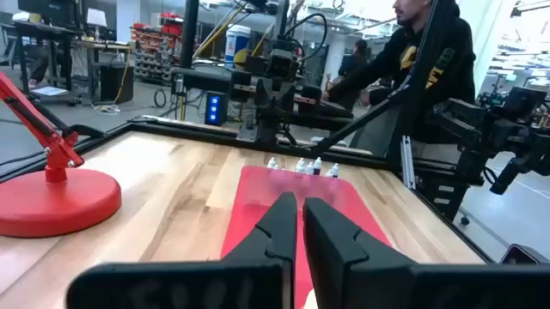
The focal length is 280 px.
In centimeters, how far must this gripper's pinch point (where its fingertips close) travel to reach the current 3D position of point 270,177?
35.7

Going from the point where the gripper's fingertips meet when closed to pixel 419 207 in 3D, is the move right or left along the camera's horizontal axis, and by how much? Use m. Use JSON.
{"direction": "right", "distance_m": 0.290}

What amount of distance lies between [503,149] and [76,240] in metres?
0.943

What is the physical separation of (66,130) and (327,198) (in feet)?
1.291

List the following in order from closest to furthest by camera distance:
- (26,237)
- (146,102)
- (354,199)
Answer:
(26,237) → (354,199) → (146,102)

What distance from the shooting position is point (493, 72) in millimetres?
3986

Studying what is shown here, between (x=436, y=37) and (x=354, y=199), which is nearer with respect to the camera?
(x=354, y=199)

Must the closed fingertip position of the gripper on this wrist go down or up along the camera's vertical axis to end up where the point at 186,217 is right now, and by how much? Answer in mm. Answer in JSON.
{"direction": "down", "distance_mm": 70}

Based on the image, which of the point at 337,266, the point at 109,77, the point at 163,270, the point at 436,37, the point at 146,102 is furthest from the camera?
the point at 146,102

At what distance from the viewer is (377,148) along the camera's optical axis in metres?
0.836

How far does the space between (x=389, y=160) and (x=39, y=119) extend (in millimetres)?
743

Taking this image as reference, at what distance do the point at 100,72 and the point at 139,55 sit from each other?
1.417m

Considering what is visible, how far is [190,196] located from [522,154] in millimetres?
824

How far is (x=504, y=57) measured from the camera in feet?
12.734

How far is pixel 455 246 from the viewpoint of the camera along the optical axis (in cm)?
46.5

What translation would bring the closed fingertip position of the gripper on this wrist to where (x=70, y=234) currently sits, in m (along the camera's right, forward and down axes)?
(-0.261, 0.224, 0.075)

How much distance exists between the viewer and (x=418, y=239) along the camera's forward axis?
0.465 m

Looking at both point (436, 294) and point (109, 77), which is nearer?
point (436, 294)

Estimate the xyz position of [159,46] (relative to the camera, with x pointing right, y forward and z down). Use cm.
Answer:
(-203.0, 475.8, -190.1)

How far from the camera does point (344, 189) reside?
46.9cm

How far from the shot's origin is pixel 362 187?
0.625 meters

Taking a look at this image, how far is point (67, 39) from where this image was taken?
3.333 metres

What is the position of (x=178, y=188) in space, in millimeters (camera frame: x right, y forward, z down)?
(-171, 481, 54)

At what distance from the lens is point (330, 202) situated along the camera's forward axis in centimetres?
43.7

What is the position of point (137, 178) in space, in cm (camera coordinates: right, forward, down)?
(-24.5, 48.4, 3.8)

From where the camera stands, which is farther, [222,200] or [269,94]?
[269,94]

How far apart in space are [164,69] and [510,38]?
17.389 ft
